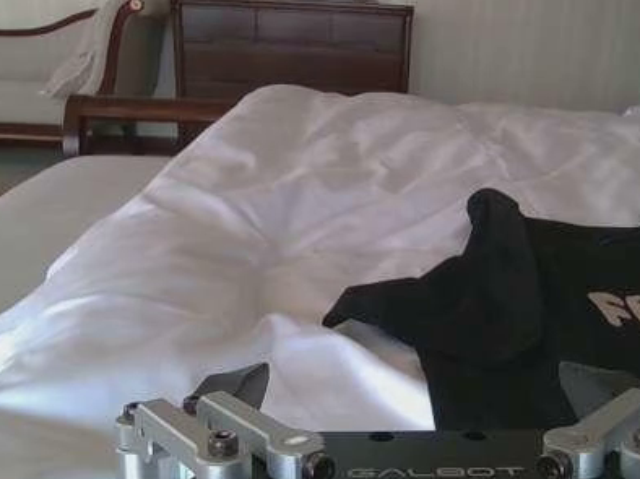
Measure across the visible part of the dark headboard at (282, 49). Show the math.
Physical size: about 112.6 cm
Edge pixels: (176, 48), (409, 52)
Apparent size = sqrt((409 - 176)^2 + (52 - 48)^2) = 233 px
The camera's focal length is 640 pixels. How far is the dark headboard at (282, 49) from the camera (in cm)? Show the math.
Depth = focal length * physical size / apparent size = 640 * 112.6 / 233 = 309.3 cm
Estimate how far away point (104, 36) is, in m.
2.813
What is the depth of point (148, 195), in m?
0.663
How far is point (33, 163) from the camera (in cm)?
322.1
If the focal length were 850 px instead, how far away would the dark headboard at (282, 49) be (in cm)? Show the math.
Depth = focal length * physical size / apparent size = 850 * 112.6 / 233 = 410.8 cm
